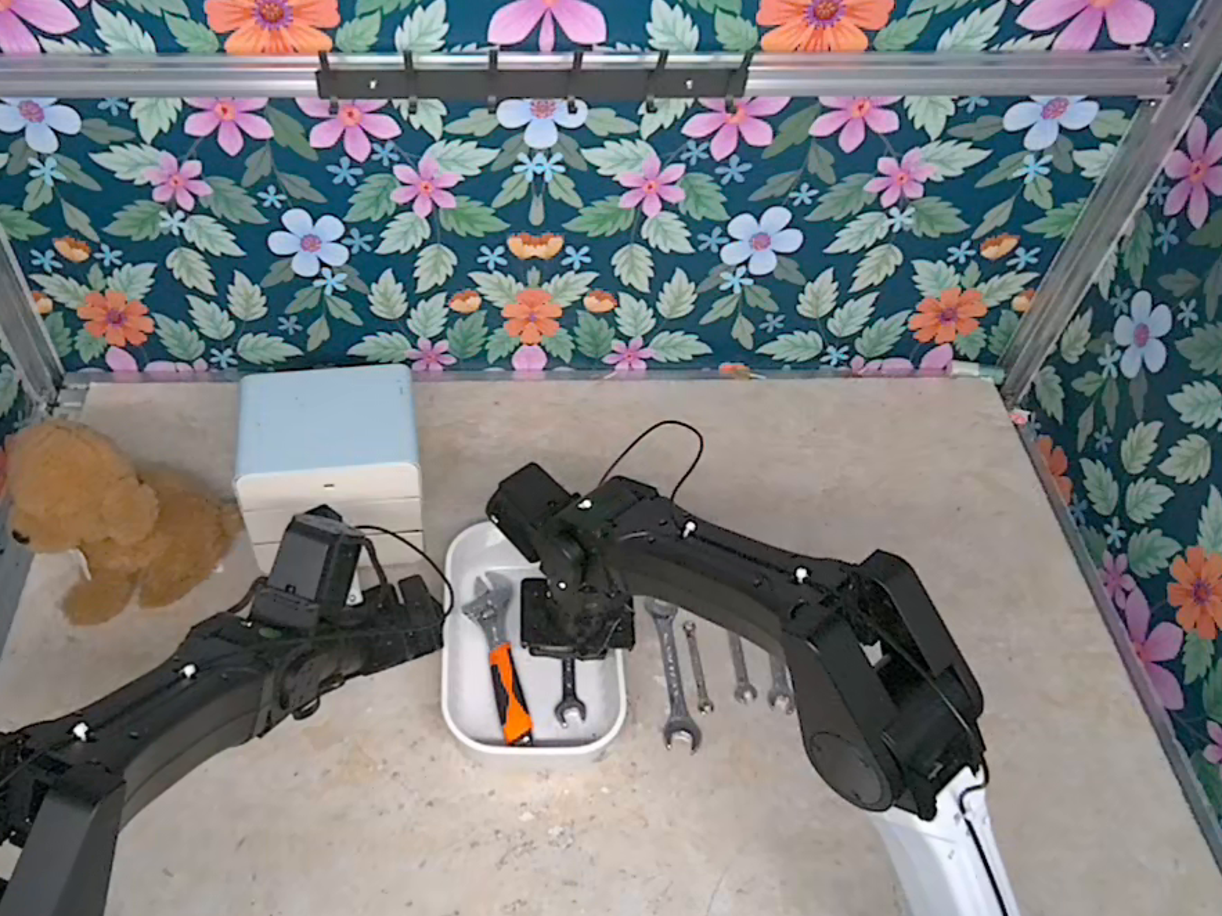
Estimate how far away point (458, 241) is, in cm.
112.4
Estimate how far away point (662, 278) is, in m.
1.16
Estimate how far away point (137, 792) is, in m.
0.52
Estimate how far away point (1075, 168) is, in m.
1.05
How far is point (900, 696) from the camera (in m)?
0.58
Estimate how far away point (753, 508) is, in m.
1.12
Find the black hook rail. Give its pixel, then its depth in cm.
(413, 85), 93.7 cm
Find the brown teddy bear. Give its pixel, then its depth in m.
(134, 532), 0.921 m
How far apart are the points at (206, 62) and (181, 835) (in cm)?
70.6
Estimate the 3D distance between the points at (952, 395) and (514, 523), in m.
0.67
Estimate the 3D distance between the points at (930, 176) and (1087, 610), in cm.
47.6
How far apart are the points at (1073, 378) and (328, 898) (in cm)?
97.9
